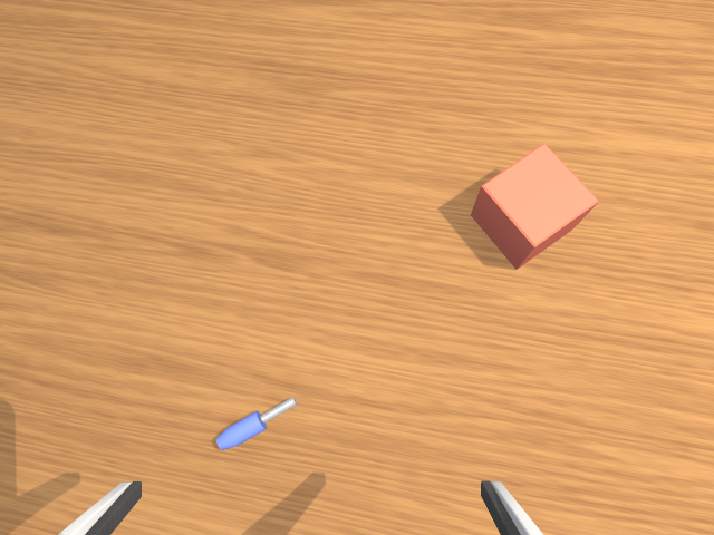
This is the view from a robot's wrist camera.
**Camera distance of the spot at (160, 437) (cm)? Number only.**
24.3

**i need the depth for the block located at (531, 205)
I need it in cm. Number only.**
22.3

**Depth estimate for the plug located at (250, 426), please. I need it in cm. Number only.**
23.2

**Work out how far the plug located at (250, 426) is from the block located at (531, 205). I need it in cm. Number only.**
16.2

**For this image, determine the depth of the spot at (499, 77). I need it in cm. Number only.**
28.5

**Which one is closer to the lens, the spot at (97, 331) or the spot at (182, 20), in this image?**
spot at (97, 331)

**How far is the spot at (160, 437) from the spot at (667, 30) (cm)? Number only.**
35.0

